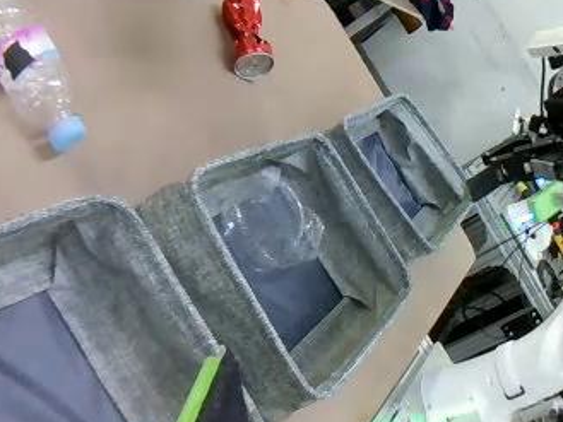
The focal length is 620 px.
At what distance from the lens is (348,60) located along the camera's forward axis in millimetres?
1124

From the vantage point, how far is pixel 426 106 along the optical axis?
3625mm

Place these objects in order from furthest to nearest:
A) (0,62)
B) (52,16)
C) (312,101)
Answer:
(312,101), (52,16), (0,62)

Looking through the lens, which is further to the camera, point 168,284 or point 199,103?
point 199,103

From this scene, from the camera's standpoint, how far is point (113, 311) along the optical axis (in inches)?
17.87

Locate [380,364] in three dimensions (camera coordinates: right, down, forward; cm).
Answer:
(11.7, 18.7, 73.0)

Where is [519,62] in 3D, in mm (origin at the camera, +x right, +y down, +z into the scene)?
(1350, -863, 3319)

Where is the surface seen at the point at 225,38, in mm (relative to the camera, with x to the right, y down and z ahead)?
(-80, -231, 816)

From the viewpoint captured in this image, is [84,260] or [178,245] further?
[178,245]

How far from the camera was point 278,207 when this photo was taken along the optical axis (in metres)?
0.714

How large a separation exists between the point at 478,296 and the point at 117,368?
77.00 inches

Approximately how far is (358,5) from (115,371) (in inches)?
104.31

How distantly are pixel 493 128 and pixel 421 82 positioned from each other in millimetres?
517

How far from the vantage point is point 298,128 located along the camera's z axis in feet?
2.795

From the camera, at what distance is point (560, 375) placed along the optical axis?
893 mm

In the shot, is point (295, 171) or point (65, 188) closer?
point (65, 188)

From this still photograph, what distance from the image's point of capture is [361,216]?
72.4cm

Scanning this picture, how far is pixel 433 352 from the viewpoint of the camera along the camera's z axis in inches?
44.02

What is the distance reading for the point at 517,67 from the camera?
3.329m

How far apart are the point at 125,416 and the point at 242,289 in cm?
13.3

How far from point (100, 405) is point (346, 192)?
40.1cm

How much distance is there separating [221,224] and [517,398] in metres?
0.612

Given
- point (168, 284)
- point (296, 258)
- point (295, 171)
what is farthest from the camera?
point (295, 171)
